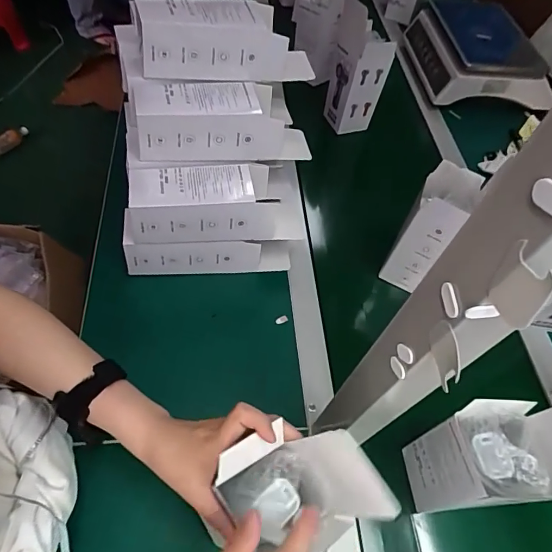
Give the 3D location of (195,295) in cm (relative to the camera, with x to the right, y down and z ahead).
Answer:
(-13.2, 3.1, 69.6)

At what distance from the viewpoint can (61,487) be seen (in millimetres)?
382

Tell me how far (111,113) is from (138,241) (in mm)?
1610

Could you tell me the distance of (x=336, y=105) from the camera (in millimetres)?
839

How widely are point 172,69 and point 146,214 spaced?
7.68 inches

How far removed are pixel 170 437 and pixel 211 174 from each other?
34.8cm

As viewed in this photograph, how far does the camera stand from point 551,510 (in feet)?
2.150

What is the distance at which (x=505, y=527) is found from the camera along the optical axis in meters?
0.726

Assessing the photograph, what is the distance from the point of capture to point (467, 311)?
0.652 feet

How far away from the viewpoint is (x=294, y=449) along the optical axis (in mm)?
355

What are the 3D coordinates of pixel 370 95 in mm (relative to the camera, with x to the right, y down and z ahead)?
(180, -344, 799)

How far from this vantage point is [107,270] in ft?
2.285

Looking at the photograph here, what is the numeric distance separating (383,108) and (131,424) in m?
1.063

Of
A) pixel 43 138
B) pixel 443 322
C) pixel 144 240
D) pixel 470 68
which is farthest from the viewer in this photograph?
pixel 43 138

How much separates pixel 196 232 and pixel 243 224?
0.065 m

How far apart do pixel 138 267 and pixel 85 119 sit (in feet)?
5.352

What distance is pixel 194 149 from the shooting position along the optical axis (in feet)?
1.843

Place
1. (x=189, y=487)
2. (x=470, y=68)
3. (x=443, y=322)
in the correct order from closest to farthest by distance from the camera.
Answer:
(x=443, y=322)
(x=189, y=487)
(x=470, y=68)

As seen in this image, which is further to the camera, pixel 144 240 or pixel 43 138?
pixel 43 138

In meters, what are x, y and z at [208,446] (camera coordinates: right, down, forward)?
(-0.055, 0.138, 0.350)

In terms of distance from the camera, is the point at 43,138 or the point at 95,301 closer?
the point at 95,301

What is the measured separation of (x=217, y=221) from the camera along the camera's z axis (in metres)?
0.572

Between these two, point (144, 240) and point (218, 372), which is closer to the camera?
point (144, 240)
